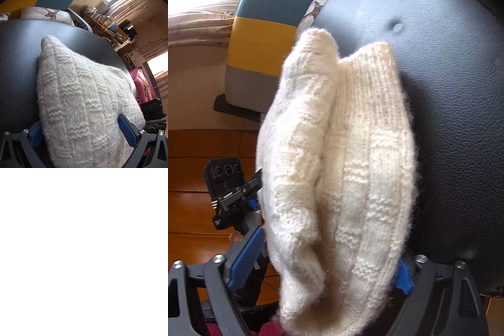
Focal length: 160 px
Operator: From the camera's point of view, which is nearer: point <276, 79> or the sweater near <348, 155>?
1: point <276, 79>
2: the sweater near <348, 155>
Robot: 2
Operator: point <279, 79> further than 600 millimeters from cam
1: Yes
2: No
Robot: 1
Operator: How far away does point <339, 244> sit from the point where this was shot?
1: 84 millimeters
2: 55 millimeters
3: 126 millimeters
Robot: 1
